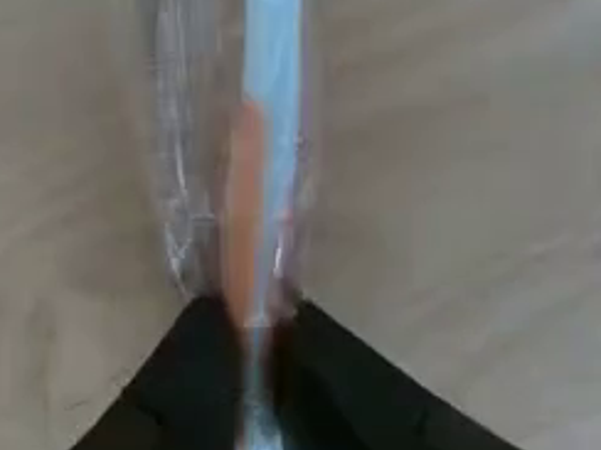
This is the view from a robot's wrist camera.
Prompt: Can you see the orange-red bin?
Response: no

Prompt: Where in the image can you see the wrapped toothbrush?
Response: (254, 106)

